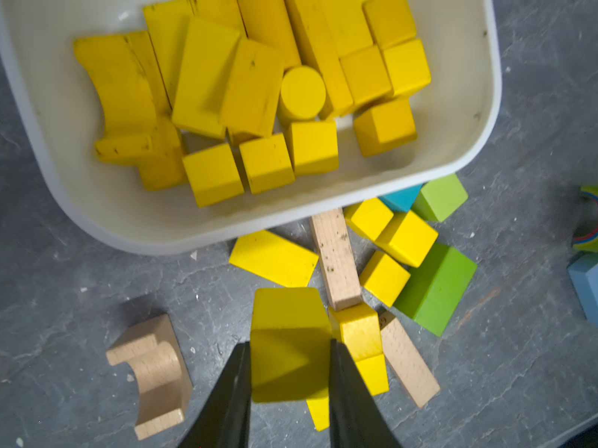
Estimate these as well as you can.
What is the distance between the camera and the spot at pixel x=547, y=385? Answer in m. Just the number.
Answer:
0.263
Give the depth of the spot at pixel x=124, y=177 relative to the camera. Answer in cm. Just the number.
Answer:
14.9
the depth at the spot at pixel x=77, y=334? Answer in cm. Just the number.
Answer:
16.9
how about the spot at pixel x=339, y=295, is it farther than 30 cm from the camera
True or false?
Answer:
false
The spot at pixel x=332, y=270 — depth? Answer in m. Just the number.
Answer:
0.191
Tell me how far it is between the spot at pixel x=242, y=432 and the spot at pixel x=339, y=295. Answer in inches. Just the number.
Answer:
4.9
